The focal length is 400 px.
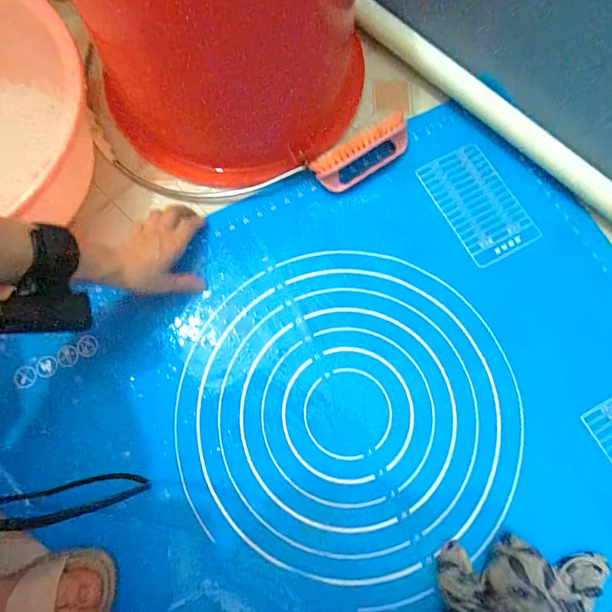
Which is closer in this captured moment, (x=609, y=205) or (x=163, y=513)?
(x=163, y=513)

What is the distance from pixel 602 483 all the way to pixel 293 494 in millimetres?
353

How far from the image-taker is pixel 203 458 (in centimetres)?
46.0

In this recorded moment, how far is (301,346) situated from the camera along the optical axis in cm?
48.7

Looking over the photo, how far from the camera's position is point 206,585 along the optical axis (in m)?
0.419

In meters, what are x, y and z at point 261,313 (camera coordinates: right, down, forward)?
(-0.056, 0.010, 0.498)

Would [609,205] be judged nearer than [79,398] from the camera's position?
No

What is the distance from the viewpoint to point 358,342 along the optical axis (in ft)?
1.605

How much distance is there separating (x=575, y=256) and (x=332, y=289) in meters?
0.322

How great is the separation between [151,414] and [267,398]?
0.140m

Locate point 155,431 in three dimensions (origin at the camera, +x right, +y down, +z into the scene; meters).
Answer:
(-0.177, 0.148, 0.468)

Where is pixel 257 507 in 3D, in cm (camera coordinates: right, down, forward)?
(-5.5, 22.8, 44.8)

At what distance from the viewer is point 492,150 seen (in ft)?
1.839

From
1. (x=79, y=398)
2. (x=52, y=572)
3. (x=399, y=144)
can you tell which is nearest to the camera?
(x=52, y=572)

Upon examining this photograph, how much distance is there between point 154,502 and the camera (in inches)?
17.36

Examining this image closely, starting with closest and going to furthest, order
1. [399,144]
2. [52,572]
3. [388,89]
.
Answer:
[52,572] < [399,144] < [388,89]

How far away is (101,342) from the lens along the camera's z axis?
48.0 cm

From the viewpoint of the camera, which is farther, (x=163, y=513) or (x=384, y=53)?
(x=384, y=53)

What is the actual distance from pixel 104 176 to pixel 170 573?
0.489 metres

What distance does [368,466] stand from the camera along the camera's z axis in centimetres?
45.5

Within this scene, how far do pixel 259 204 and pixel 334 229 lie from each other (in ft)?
0.353

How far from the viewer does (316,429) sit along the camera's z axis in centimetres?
47.1

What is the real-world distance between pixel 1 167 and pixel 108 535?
0.615 metres
